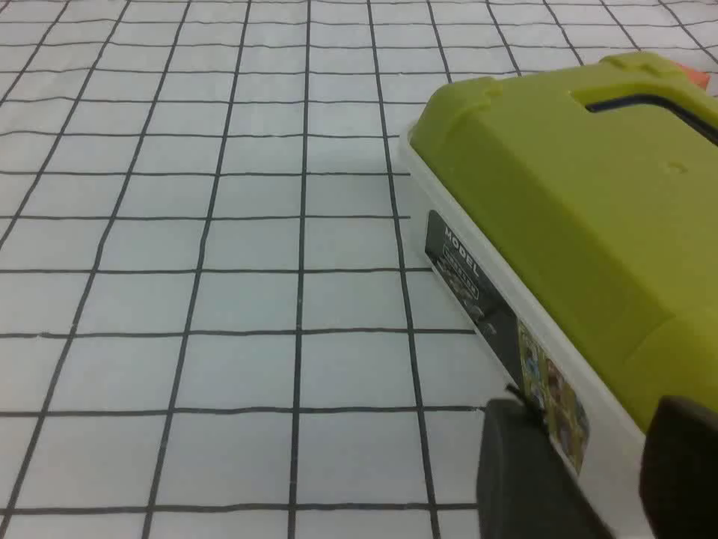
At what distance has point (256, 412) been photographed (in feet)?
0.984

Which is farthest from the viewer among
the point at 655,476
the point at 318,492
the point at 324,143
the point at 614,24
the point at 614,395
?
the point at 614,24

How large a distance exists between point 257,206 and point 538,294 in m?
0.211

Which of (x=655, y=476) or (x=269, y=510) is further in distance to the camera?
(x=269, y=510)

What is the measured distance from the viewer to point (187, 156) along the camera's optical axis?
45.1 centimetres

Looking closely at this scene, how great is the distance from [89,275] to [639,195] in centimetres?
27.2

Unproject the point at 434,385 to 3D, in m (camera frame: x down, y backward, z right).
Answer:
(0.054, -0.317, 0.035)

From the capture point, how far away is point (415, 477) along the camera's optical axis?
0.921 feet

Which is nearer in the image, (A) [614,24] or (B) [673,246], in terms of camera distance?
(B) [673,246]

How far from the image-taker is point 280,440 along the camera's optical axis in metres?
0.290

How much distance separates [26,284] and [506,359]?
24.9 cm

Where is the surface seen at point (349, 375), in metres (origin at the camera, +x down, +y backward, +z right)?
(0.050, -0.319, -0.004)

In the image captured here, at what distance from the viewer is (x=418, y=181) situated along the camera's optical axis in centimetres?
33.0

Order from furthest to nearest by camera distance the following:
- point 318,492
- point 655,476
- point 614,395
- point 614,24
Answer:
1. point 614,24
2. point 318,492
3. point 614,395
4. point 655,476

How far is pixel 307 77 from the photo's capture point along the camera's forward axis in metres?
0.547

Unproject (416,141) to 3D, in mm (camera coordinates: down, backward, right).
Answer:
(-62, -331, 28)

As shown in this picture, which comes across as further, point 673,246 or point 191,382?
point 191,382

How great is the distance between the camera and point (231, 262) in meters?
0.374

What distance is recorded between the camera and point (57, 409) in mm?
295

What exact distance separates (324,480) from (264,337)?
0.084 m

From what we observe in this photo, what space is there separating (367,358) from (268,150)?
197mm

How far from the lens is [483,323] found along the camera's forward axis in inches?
12.71

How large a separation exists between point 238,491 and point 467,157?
169 mm
